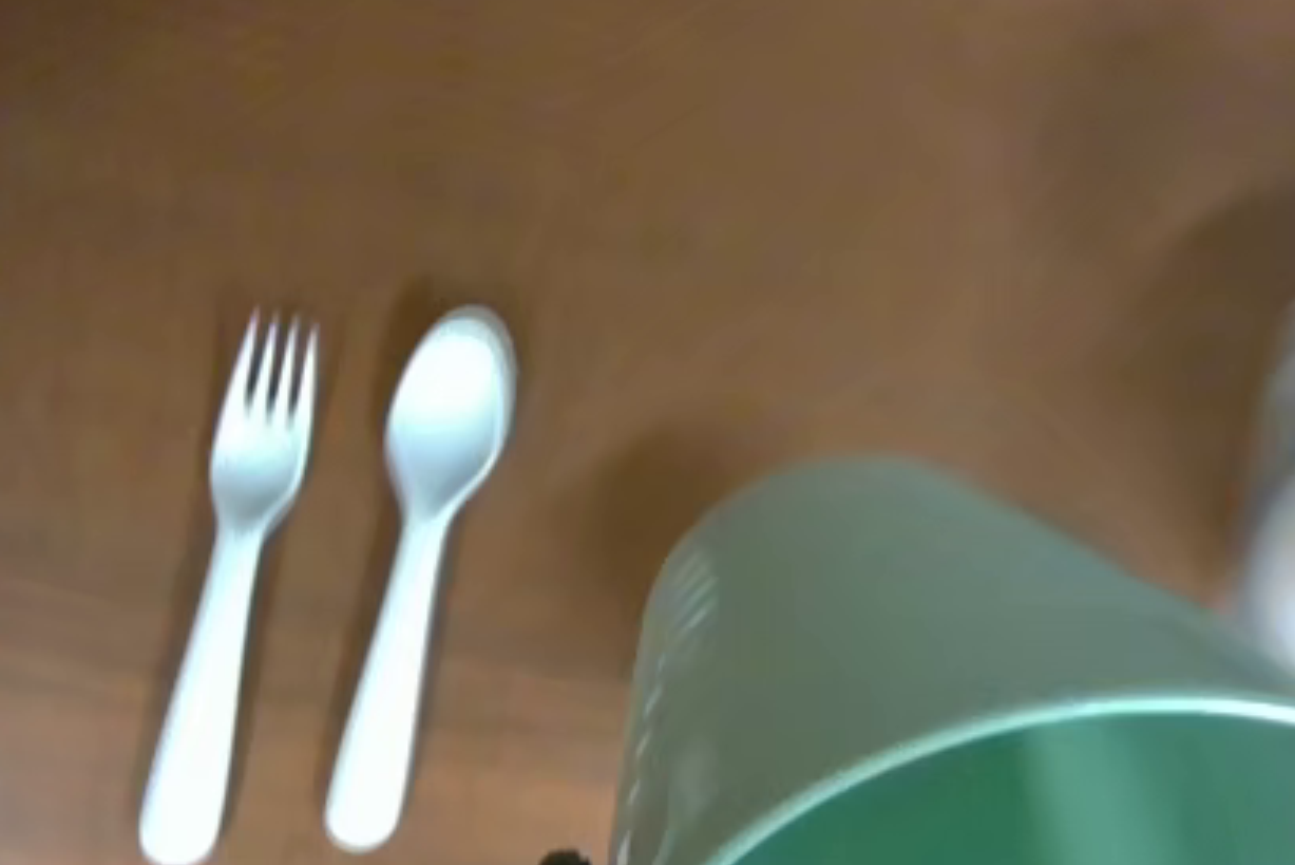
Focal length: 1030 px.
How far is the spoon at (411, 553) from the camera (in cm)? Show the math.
True size ≈ 16.8 cm
Edges: (332, 839), (480, 308)
Size in pixels = √((480 - 332)² + (839 - 308)²) = 551 px
Distance from the camera = focal length × true size / size in pixels = 1030 × 16.8 / 551 = 31.4 cm
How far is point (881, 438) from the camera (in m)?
0.336
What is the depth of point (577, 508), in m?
0.322
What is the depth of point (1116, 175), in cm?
33.9
